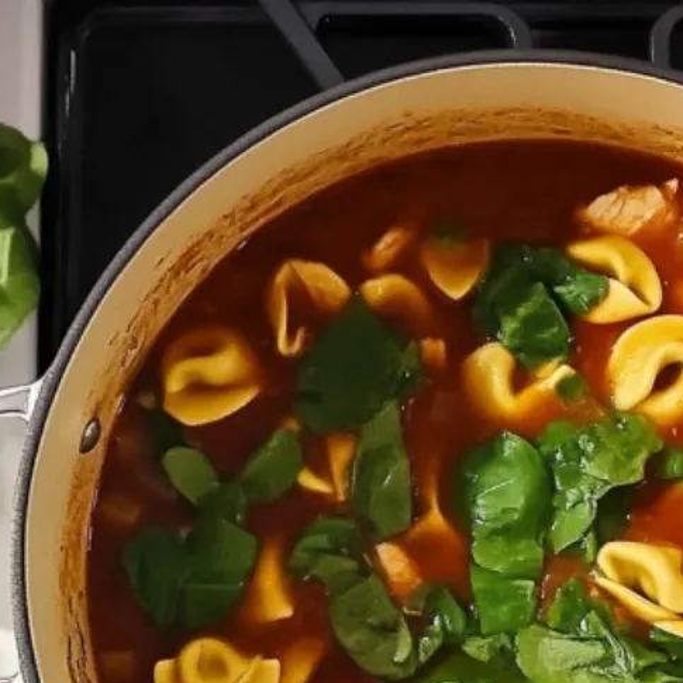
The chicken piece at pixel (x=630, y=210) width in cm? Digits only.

1.6

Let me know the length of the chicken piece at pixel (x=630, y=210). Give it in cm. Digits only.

2.9

